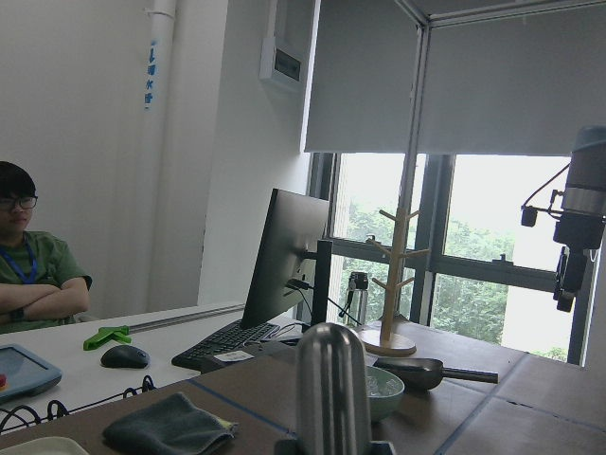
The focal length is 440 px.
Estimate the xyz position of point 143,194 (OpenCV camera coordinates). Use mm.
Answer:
(-952, -210, 2623)

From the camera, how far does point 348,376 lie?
0.468 ft

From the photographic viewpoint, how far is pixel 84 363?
3.362 ft

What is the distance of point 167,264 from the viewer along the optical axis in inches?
103.21

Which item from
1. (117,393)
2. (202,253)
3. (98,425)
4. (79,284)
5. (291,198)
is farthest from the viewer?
(202,253)

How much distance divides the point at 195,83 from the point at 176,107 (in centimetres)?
18.7

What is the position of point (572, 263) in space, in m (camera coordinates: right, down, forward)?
(0.451, 0.055, 0.737)

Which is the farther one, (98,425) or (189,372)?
(189,372)

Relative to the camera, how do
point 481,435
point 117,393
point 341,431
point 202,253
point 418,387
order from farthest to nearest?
point 202,253 → point 117,393 → point 418,387 → point 481,435 → point 341,431

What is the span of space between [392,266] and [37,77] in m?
2.247

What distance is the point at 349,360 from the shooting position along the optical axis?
0.476ft

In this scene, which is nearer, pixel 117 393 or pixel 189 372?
pixel 117 393

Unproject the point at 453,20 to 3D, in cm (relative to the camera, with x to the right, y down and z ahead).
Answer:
(50.7, -71.0, 149.0)

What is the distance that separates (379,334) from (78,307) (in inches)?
45.56

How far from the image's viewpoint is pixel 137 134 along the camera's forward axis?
8.789ft

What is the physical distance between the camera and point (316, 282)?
1190 mm

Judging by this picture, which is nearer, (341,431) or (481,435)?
(341,431)

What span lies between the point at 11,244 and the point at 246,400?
4.482 feet

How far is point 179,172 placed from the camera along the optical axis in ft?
8.511

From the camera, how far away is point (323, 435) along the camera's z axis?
0.441ft

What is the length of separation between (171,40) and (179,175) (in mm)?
817

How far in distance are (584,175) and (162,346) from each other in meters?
1.051

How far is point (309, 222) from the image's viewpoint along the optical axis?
123.0cm
